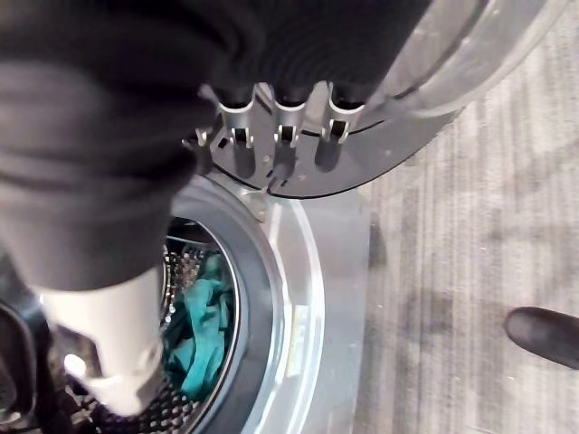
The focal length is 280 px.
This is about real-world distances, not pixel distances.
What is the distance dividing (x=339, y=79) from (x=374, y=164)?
0.737ft

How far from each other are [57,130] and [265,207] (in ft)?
0.878

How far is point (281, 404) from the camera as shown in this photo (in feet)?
1.084

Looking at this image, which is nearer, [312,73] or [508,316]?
[312,73]

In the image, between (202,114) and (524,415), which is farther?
(524,415)

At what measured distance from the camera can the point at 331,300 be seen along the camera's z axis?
1.244 feet

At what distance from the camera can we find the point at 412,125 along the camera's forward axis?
0.271 meters

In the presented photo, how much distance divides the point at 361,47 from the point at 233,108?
71 mm

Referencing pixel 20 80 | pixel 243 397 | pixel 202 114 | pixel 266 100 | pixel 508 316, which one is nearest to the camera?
pixel 20 80

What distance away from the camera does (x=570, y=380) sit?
0.354 m

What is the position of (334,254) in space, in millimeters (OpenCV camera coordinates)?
(70, 29, 384)

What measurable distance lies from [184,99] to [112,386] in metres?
0.080

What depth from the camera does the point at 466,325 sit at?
0.435m

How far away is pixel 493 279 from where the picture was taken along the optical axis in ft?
1.391

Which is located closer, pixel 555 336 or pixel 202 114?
pixel 202 114

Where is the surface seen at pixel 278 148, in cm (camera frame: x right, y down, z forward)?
(-0.3, -4.8, 16.1)

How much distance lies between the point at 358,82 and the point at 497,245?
1.528 ft

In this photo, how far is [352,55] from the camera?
2.68 inches

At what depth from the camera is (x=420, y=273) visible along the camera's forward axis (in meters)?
0.486

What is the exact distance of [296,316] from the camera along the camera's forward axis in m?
0.348

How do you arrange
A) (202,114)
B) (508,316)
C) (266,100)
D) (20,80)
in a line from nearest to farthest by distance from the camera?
(20,80)
(202,114)
(266,100)
(508,316)

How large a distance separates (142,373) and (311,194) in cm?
22.7

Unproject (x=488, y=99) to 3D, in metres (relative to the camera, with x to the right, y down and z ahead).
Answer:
(0.340, -0.222, 0.469)
